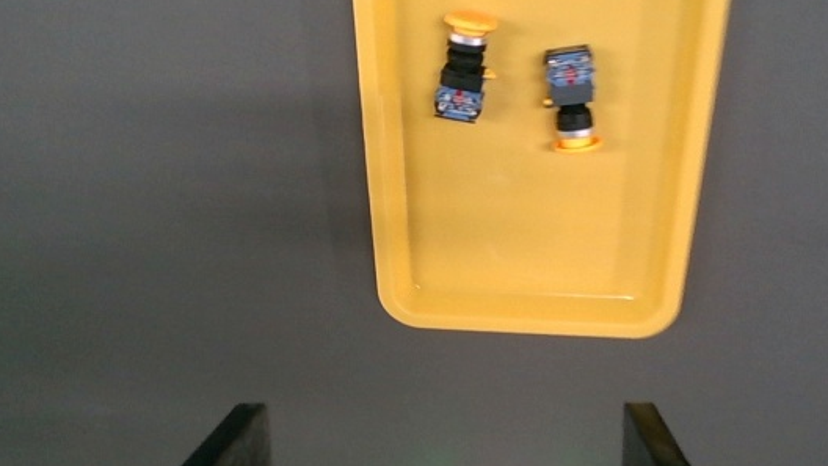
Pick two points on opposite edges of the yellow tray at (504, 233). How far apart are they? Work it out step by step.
Actual span ≈ 26.9 cm
Edges: (364, 133), (708, 133)
Apparent span = 708 − 364 = 344 px
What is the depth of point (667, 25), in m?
0.458
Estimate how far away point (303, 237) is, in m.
0.565
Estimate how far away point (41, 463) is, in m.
0.729
